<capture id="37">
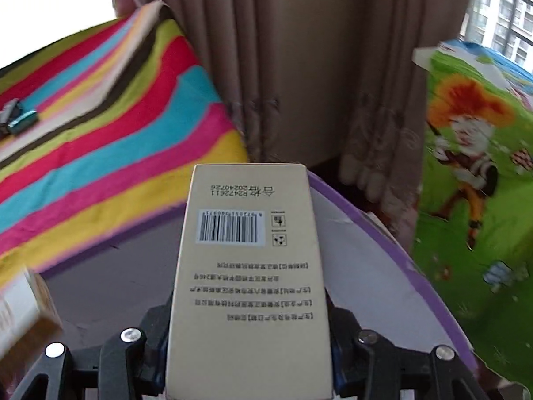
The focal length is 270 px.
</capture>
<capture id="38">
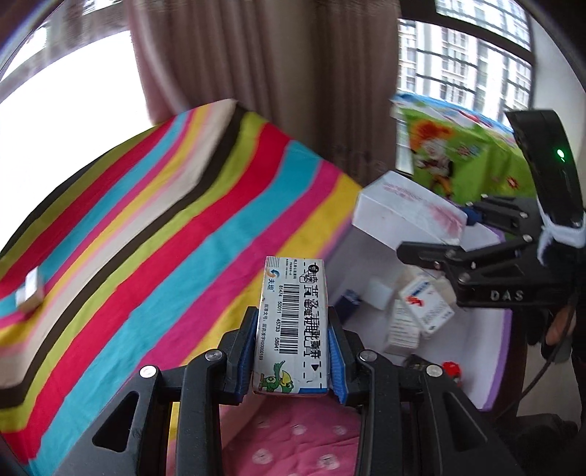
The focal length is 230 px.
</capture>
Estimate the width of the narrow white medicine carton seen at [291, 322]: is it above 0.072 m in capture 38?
no
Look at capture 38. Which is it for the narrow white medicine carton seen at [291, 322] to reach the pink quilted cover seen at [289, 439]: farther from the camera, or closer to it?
farther
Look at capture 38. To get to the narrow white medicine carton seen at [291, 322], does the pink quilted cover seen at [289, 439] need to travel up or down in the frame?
up
